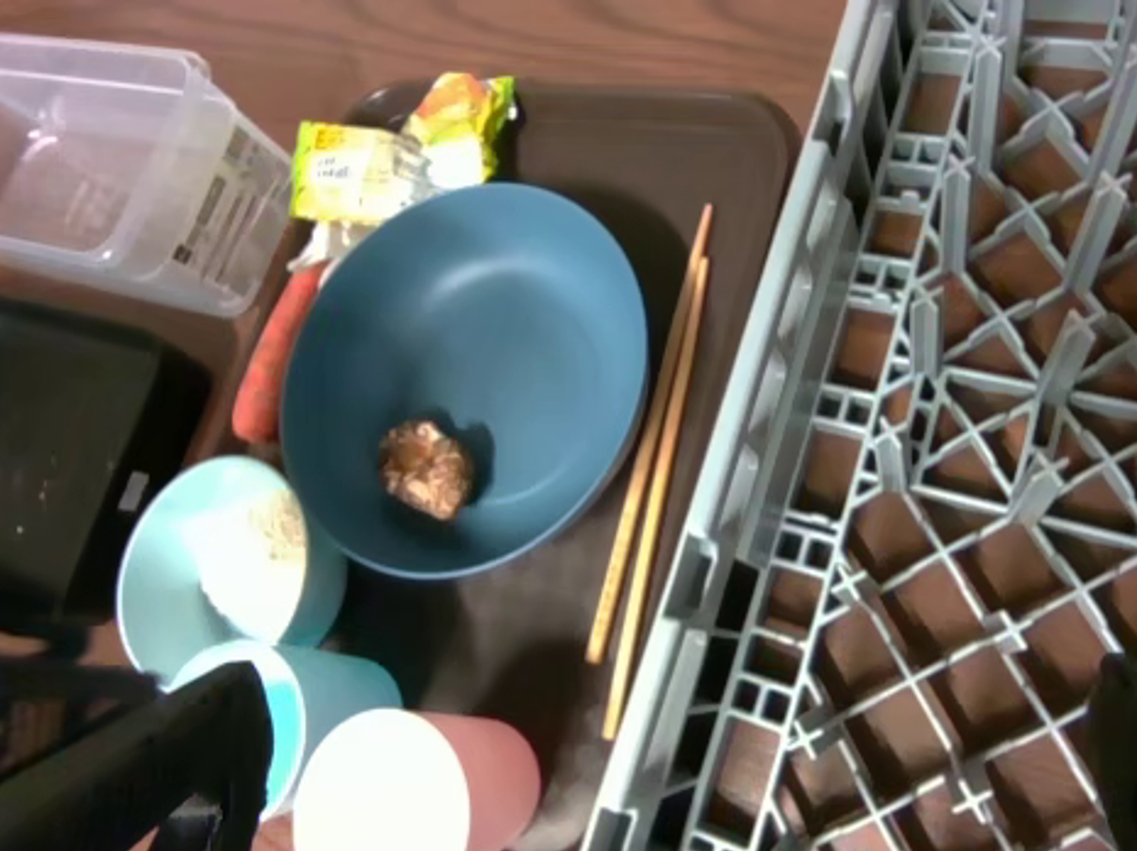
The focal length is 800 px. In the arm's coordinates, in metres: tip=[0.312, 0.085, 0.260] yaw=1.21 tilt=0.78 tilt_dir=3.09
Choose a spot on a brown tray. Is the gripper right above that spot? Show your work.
Brown tray: at (646, 155)
Where the gripper would land: (862, 699)
Gap right in the image ≈ -0.102 m
Gap up in the image ≈ 0.288 m
Image right, in the arm's axes = (cos(yaw), sin(yaw)) = (cos(1.21), sin(1.21)) = (0.353, 0.936)
Image up, in the arm's axes = (-sin(yaw), cos(yaw)) = (-0.936, 0.353)
Move = gap right × image right + gap up × image up = -0.102 × (0.353, 0.936) + 0.288 × (-0.936, 0.353) = (-0.306, 0.006) m
Target = tip + move = (0.312, 0.085) + (-0.306, 0.006) = (0.006, 0.091) m
Distance to move = √((-0.306)² + 0.006²) = 0.306 m
Lined up (within 0.02 m)? 0.306 ≥ 0.02, so no
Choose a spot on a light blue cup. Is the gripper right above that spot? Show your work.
Light blue cup: at (172, 624)
Where the gripper would land: (862, 699)
Gap right in the image ≈ -0.363 m
Gap up in the image ≈ 0.033 m
Image right, in the arm's axes = (cos(yaw), sin(yaw)) = (cos(1.21), sin(1.21)) = (0.353, 0.936)
Image up, in the arm's axes = (-sin(yaw), cos(yaw)) = (-0.936, 0.353)
Move = gap right × image right + gap up × image up = -0.363 × (0.353, 0.936) + 0.033 × (-0.936, 0.353) = (-0.159, -0.328) m
Target = tip + move = (0.312, 0.085) + (-0.159, -0.328) = (0.153, -0.243) m
Distance to move = √((-0.159)² + (-0.328)²) = 0.365 m
Lined up (within 0.02 m)? 0.365 ≥ 0.02, so no
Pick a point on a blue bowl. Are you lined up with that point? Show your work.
Blue bowl: at (478, 326)
Where the gripper would land: (862, 699)
Gap right in the image ≈ -0.200 m
Gap up in the image ≈ 0.195 m
Image right, in the arm's axes = (cos(yaw), sin(yaw)) = (cos(1.21), sin(1.21)) = (0.353, 0.936)
Image up, in the arm's axes = (-sin(yaw), cos(yaw)) = (-0.936, 0.353)
Move = gap right × image right + gap up × image up = -0.200 × (0.353, 0.936) + 0.195 × (-0.936, 0.353) = (-0.253, -0.118) m
Target = tip + move = (0.312, 0.085) + (-0.253, -0.118) = (0.059, -0.033) m
Distance to move = √((-0.253)² + (-0.118)²) = 0.279 m
Lined up (within 0.02 m)? 0.279 ≥ 0.02, so no
